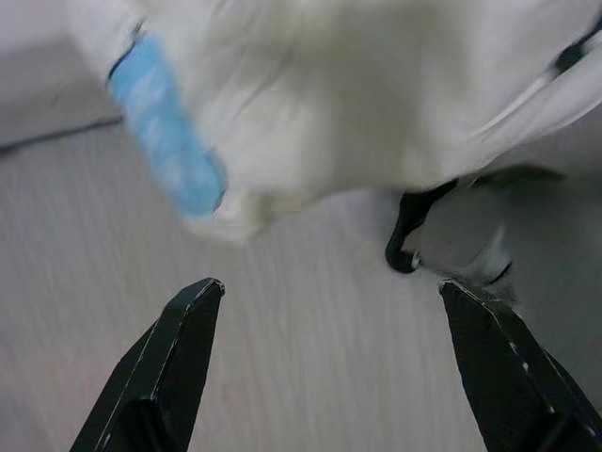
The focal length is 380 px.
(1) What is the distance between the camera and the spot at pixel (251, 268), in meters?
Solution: Approx. 0.617 m
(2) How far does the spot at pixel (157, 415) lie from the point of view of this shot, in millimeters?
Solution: Approx. 68 mm
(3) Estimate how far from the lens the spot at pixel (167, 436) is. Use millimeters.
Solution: Approx. 71 mm
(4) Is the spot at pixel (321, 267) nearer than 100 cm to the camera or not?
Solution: Yes
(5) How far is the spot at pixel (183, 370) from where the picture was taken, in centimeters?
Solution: Approx. 8.1 cm
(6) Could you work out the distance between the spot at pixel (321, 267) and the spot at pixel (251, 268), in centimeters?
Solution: Approx. 11.2 cm
